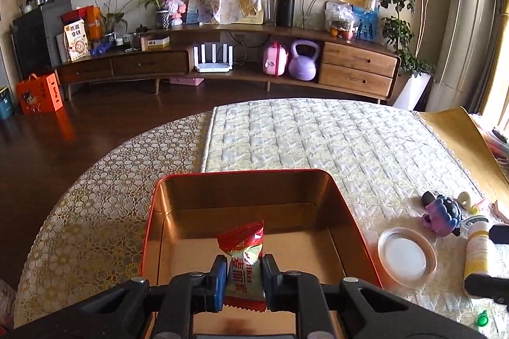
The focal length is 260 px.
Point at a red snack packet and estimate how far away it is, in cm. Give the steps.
Position in the image: (242, 242)
Opposite edges: (240, 227), (243, 308)
Span in the image = √((243 - 240)² + (308 - 227)²) = 81 px
True span ≈ 4.7 cm
Distance from the camera = focal length · true span / span in the image = 260 · 4.7 / 81 = 15.1 cm
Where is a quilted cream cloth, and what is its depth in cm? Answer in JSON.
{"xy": [382, 157], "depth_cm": 40.5}
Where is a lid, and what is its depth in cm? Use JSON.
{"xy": [407, 256], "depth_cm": 26.4}
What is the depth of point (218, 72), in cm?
158.2
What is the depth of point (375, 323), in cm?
6.0
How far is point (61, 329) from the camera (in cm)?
5.3
